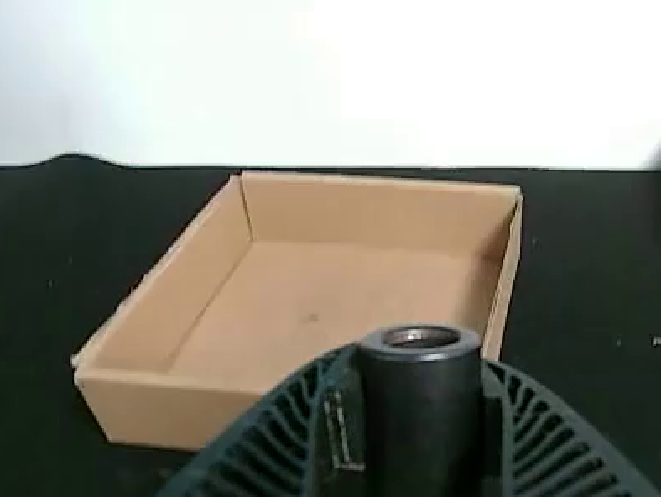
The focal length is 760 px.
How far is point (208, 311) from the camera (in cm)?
38.3
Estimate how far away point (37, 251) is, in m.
0.450
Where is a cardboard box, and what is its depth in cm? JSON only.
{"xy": [292, 266], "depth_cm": 41.1}
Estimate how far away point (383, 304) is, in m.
0.379
